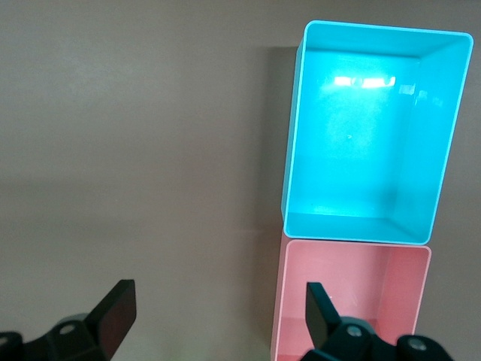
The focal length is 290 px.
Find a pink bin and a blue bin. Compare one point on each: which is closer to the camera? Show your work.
Pink bin: pixel (373, 281), depth ≈ 58.7 cm
Blue bin: pixel (376, 94), depth ≈ 51.4 cm
Compare the depths: 51.4 < 58.7
Closer to the camera: blue bin
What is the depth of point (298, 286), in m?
0.587
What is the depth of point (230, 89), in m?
0.510
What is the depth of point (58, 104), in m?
0.511
